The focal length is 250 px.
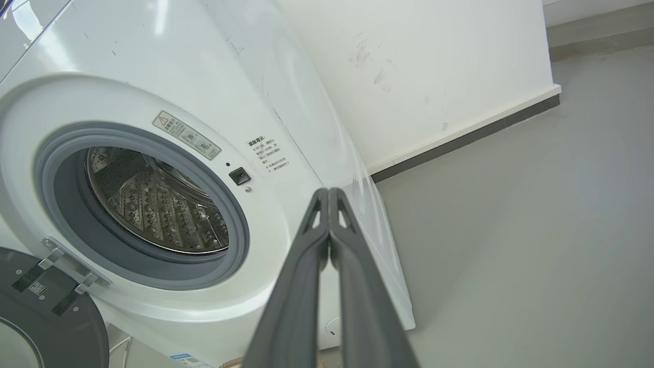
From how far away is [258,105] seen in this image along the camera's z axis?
27.7 centimetres

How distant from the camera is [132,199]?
0.68 m

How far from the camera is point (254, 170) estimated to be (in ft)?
1.13

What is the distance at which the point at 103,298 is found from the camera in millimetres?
504

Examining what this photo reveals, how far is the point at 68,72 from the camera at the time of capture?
0.26 m

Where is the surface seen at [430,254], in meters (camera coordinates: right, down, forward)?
(0.282, 0.197, 0.670)

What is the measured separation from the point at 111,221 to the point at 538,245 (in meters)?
0.93

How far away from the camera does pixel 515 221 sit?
2.023 ft

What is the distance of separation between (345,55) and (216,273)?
74.0 centimetres

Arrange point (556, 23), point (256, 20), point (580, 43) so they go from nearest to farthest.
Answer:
point (256, 20) < point (580, 43) < point (556, 23)

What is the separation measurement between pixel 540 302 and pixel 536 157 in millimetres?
462

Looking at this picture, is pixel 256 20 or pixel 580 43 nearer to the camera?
pixel 256 20

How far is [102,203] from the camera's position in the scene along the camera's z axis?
1.628ft

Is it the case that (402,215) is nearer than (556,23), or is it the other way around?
(402,215)

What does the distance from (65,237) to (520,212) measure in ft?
3.25

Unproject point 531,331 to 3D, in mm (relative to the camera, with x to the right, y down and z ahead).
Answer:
(376, 276, 438)

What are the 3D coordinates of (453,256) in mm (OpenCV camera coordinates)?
(325, 191, 631)

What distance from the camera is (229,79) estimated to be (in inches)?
10.39

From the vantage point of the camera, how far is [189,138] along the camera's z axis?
32.3cm

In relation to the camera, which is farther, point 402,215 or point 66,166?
point 402,215

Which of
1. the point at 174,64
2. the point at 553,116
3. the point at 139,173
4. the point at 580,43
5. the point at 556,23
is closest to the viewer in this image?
the point at 174,64

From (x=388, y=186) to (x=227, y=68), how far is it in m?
0.83

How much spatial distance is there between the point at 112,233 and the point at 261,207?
14.74 inches
